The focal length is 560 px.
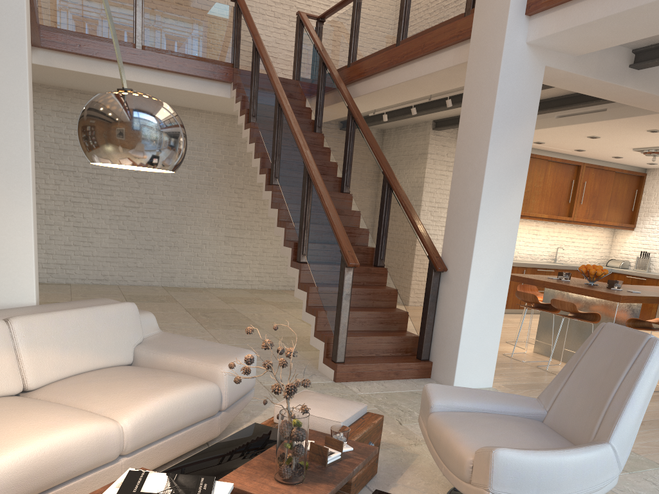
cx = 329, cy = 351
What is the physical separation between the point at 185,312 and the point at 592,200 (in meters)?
7.67

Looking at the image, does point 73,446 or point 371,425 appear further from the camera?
point 371,425

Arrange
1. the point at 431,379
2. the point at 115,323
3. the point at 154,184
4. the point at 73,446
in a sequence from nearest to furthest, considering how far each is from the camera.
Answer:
the point at 73,446 < the point at 115,323 < the point at 431,379 < the point at 154,184

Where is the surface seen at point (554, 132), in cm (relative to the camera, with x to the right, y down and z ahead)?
(315, -306, 785)

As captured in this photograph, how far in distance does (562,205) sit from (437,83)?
5.13 metres

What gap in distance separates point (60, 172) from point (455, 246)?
6.45 m

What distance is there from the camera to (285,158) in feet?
19.8

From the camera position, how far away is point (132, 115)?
1580mm

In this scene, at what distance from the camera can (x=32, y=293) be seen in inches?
135

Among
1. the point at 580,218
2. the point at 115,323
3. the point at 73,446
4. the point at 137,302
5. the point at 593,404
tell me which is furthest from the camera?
the point at 580,218

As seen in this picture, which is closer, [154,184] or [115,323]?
[115,323]

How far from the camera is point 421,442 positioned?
3.72 metres

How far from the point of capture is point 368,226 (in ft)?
20.4

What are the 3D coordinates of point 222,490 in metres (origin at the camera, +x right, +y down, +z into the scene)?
(-0.37, 0.48, 1.96)

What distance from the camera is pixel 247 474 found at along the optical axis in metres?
2.22

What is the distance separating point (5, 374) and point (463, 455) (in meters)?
2.26

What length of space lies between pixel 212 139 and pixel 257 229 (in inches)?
63.9

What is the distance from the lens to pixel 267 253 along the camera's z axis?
396 inches

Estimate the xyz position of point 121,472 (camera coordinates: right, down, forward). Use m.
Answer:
(-0.99, 0.58, 2.69)

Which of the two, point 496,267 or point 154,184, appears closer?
point 496,267

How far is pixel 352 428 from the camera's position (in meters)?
2.89

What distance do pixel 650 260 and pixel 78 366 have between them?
1061 centimetres

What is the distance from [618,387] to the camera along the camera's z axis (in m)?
2.66
